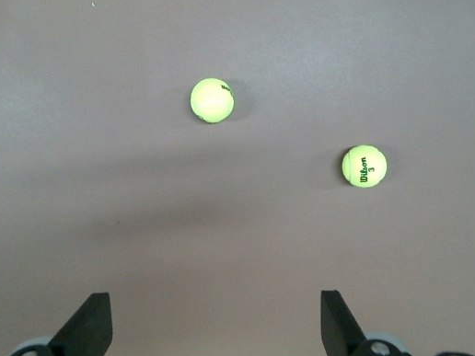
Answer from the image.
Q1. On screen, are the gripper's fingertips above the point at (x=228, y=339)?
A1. Yes.

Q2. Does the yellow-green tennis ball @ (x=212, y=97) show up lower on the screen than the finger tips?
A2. No.

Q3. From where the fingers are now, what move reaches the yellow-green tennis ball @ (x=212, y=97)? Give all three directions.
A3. Left 27mm / up 122mm / forward 384mm.

